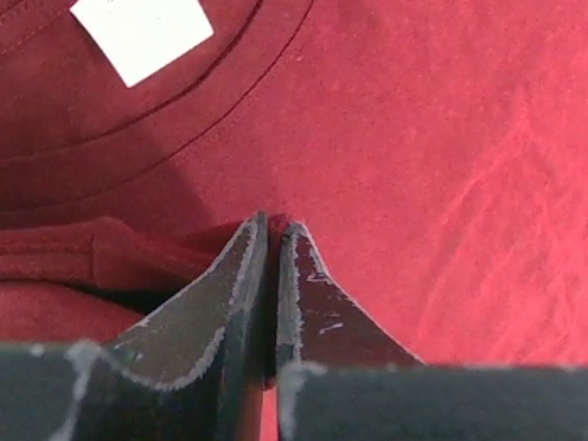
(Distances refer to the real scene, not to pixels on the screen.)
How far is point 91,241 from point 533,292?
0.353 meters

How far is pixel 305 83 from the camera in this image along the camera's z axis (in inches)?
9.68

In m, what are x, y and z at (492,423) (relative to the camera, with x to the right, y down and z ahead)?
(0.010, 0.010, 0.032)

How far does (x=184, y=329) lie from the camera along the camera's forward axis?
88mm

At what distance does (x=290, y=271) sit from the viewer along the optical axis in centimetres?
11.1

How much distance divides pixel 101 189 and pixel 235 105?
0.176 feet

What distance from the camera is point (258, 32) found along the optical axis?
8.70 inches

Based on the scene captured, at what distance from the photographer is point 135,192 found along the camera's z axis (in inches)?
8.88

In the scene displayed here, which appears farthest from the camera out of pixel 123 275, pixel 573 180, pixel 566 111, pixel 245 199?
pixel 573 180

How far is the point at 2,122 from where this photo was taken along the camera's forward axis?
0.610 ft

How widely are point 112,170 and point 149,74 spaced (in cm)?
3.4

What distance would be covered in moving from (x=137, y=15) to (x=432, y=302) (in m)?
0.245

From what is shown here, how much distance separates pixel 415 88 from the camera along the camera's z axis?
0.283 meters

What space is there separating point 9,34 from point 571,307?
0.446m

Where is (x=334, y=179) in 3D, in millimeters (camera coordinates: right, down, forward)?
(17, -18, 282)

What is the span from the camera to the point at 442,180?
1.064 feet

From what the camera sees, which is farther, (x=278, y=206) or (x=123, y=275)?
(x=278, y=206)

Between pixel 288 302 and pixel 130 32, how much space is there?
128 millimetres

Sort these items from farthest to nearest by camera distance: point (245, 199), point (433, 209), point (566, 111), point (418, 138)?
point (566, 111) → point (433, 209) → point (418, 138) → point (245, 199)

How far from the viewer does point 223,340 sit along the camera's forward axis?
0.276 feet

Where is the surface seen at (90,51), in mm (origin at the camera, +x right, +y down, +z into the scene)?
(-60, -50, 190)

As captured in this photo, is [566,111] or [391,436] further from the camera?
[566,111]
